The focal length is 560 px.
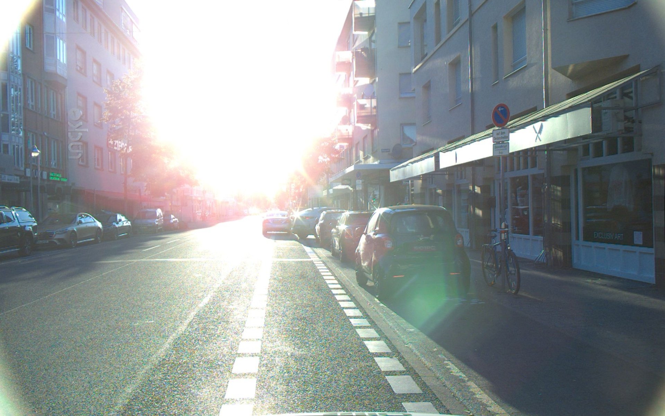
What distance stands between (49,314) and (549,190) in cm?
1057

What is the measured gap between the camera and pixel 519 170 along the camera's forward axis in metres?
15.7

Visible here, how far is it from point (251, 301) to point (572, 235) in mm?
7571

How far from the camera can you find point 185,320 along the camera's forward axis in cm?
779

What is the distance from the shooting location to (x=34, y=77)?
31341 mm

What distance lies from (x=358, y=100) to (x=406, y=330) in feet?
125

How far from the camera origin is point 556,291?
988 cm

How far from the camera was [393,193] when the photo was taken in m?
40.2

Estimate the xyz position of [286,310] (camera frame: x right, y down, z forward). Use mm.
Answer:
(-808, 1569, 8718)

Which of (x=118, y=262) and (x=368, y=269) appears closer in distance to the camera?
(x=368, y=269)

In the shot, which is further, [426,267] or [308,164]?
[308,164]

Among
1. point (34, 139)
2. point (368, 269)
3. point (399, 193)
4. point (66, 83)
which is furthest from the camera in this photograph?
point (399, 193)

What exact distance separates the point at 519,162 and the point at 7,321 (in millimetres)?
12873

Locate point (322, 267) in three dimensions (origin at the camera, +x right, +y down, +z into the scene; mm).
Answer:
(-417, 1596, 15002)

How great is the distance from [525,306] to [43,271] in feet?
40.0

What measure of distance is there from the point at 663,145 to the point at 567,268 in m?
4.06

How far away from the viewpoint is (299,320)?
8.04 m

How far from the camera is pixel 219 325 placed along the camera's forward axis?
758 cm

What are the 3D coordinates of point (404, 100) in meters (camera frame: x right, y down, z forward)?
(4.21, -6.31, 35.51)

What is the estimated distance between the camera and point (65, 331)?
7.09 meters

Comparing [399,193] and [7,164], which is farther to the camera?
[399,193]

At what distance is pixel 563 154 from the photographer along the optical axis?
41.7ft

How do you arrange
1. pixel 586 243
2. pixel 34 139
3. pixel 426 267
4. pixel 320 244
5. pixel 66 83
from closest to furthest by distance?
1. pixel 426 267
2. pixel 586 243
3. pixel 320 244
4. pixel 34 139
5. pixel 66 83
